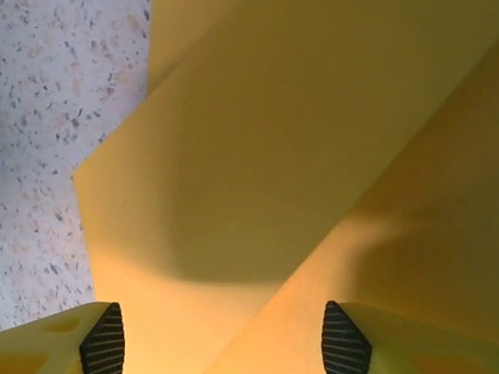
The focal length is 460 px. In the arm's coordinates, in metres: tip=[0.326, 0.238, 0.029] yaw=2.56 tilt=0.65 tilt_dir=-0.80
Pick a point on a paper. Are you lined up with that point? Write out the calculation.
Paper: pixel (221, 182)
Where the gripper would land if it went straight down: (251, 299)
Gap right in the image ≈ -0.008 m
Gap up in the image ≈ 0.026 m
Image right, in the arm's axes = (cos(yaw), sin(yaw)) = (cos(2.56), sin(2.56)) = (-0.836, 0.549)
Image up, in the arm's axes = (-sin(yaw), cos(yaw)) = (-0.549, -0.836)
Move = gap right * image right + gap up * image up = -0.008 * (-0.836, 0.549) + 0.026 * (-0.549, -0.836) = (-0.008, -0.026) m
Goal = tip + move = (0.326, 0.238) + (-0.008, -0.026) = (0.318, 0.212) m
Length of the move = sqrt((-0.008)^2 + (-0.026)^2) = 0.027 m
Lined up (within 0.02 m)? 0.027 >= 0.02, so no
